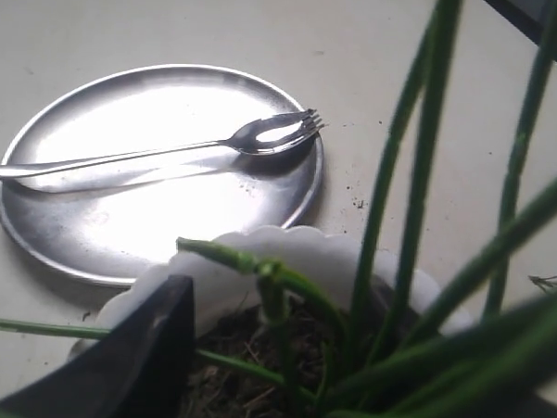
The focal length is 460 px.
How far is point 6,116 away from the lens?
14.55 inches

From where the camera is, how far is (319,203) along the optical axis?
30.8 cm

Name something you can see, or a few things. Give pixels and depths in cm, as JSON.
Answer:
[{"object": "plate", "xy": [65, 234], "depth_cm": 27.3}, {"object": "spoon", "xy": [169, 151], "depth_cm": 32.5}]

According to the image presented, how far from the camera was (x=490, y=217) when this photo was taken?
298 mm

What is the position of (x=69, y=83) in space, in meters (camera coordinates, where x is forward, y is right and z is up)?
(0.404, -0.186, 0.111)

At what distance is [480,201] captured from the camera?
1.011 ft

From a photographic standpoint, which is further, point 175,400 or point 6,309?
point 6,309

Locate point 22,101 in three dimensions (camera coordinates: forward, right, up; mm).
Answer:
(384, -215, 91)

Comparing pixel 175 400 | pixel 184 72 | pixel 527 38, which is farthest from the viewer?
pixel 527 38

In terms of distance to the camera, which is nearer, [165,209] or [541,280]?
[541,280]

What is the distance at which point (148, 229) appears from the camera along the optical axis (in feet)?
0.919

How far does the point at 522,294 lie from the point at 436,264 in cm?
4.6

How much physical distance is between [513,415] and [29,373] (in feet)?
0.687

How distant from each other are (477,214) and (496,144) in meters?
0.080

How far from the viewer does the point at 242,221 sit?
0.287m

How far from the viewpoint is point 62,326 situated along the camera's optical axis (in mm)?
223

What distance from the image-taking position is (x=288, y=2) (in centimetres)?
52.8

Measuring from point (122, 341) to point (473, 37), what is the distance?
482 millimetres
